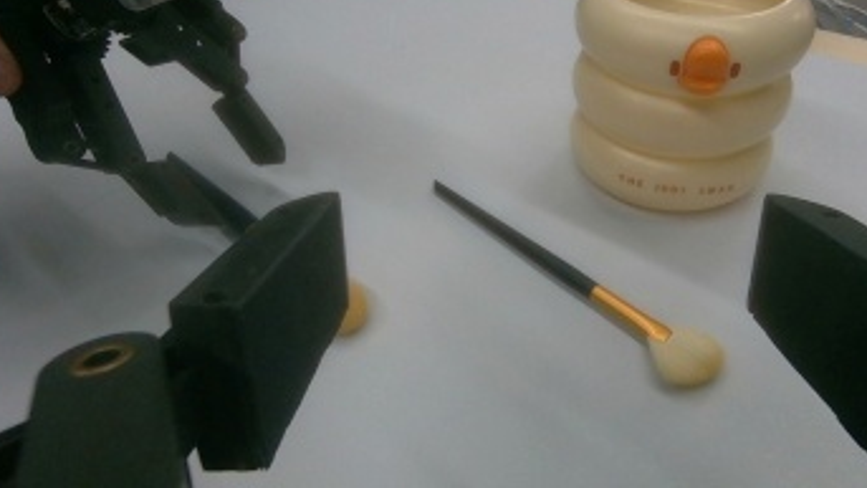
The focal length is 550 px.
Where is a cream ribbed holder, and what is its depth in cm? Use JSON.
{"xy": [693, 18], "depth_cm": 21.2}
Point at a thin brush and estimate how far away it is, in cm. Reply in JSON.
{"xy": [686, 352], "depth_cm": 20.0}
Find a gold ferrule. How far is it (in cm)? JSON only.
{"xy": [615, 304], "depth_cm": 22.1}
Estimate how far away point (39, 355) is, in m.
0.221
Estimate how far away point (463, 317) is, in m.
0.230
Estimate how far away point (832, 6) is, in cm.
211.0
